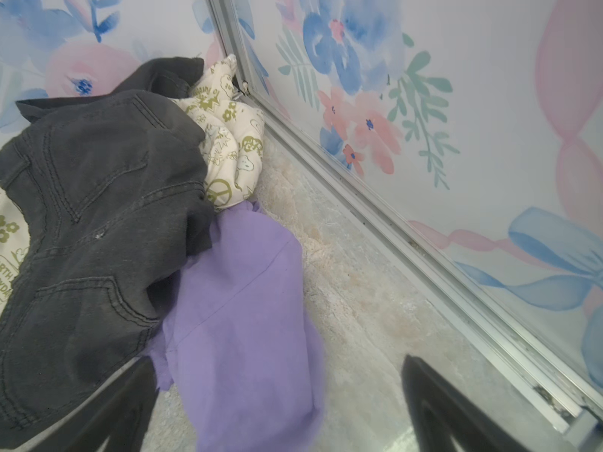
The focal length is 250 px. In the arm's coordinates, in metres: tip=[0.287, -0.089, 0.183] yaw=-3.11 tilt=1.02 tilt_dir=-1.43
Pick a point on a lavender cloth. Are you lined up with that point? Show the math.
Lavender cloth: at (237, 350)
Where the gripper would land if it went straight down: (305, 380)
Offset right in the picture ~ -0.054 m
Offset up in the picture ~ 0.021 m
Picture right, in the arm's axes = (cos(yaw), sin(yaw)) = (cos(-3.11), sin(-3.11)) = (-1.000, -0.032)
Picture up, in the arm's axes = (-sin(yaw), cos(yaw)) = (0.032, -1.000)
Move = offset right * picture right + offset up * picture up = -0.054 * (-1.000, -0.032) + 0.021 * (0.032, -1.000) = (0.055, -0.019) m
Goal = tip + move = (0.287, -0.089) + (0.055, -0.019) = (0.342, -0.108) m
Length of the move = sqrt(0.055**2 + (-0.019)**2) = 0.058 m
Lined up (within 0.02 m)? 0.058 >= 0.02, so no
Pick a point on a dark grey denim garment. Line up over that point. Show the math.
Dark grey denim garment: at (101, 173)
Where the gripper would land if it went straight down: (305, 380)
Offset right in the picture ~ -0.196 m
Offset up in the picture ~ 0.178 m
Picture right, in the arm's axes = (cos(yaw), sin(yaw)) = (cos(-3.11), sin(-3.11)) = (-1.000, -0.032)
Picture up, in the arm's axes = (-sin(yaw), cos(yaw)) = (0.032, -1.000)
Move = offset right * picture right + offset up * picture up = -0.196 * (-1.000, -0.032) + 0.178 * (0.032, -1.000) = (0.202, -0.172) m
Goal = tip + move = (0.287, -0.089) + (0.202, -0.172) = (0.489, -0.261) m
Length of the move = sqrt(0.202**2 + (-0.172)**2) = 0.265 m
Lined up already (within 0.02 m)? 0.265 >= 0.02, so no
